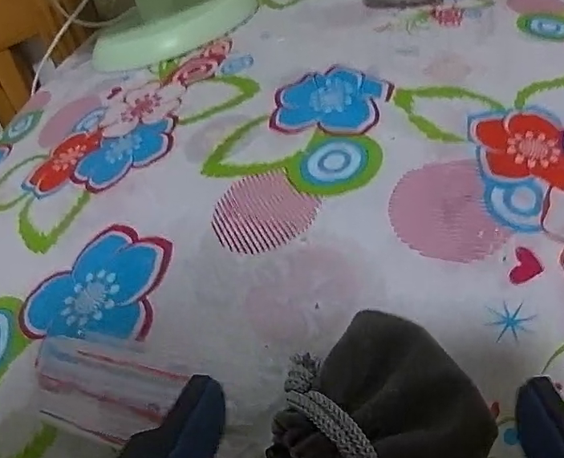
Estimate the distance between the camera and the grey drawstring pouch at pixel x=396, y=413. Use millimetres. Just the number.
116
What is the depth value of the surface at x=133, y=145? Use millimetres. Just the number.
314
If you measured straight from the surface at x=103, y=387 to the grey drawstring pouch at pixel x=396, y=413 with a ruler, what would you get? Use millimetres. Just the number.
103
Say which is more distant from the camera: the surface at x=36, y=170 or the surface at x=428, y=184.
surface at x=36, y=170
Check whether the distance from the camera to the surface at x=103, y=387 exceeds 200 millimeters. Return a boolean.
False
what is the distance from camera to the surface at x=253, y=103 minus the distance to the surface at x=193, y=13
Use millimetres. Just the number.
-112
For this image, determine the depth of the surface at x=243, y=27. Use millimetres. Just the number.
422
